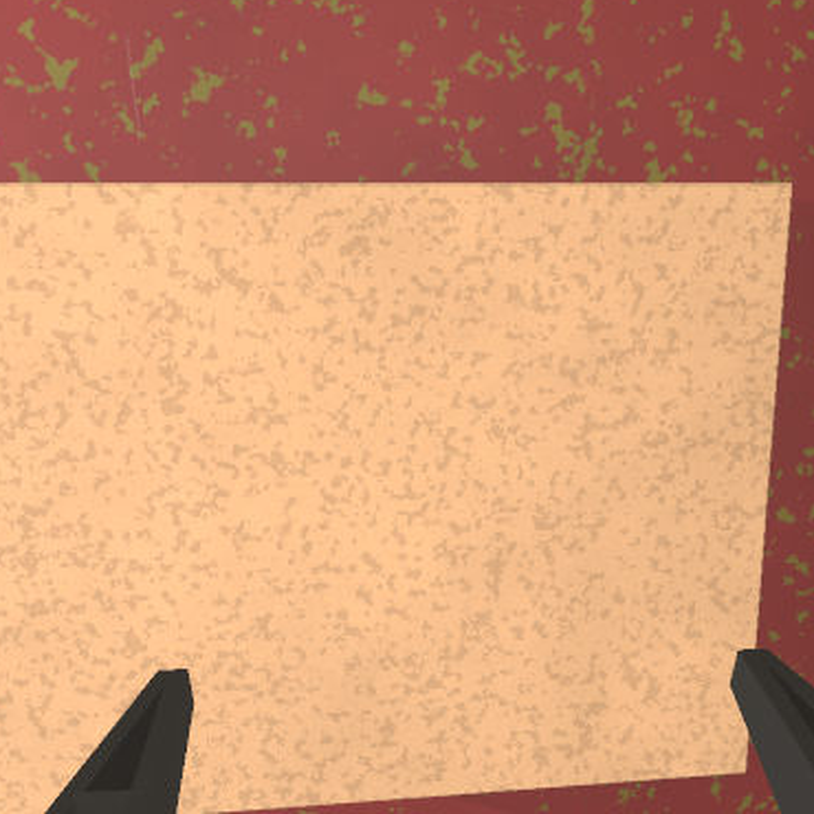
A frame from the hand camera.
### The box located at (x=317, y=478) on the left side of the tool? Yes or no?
Yes.

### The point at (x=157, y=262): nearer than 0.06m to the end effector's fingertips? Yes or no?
No.

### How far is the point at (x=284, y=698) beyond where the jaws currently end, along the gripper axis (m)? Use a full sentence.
Ignoring sideways offset, the point at (x=284, y=698) is ahead of the fingertips along the approach axis by 0.071m.

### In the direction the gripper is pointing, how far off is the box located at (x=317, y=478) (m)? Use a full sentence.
Moving straight along its axis, the tool tip reaches the level of the box located at (x=317, y=478) after 0.090m.

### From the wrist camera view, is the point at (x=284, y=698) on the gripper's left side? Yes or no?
Yes.

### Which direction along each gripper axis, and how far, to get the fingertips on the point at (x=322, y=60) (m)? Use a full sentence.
The move that takes the tool tip to the point at (x=322, y=60), in its own frame, is 0.024m to the left, 0.046m up and 0.200m forward.

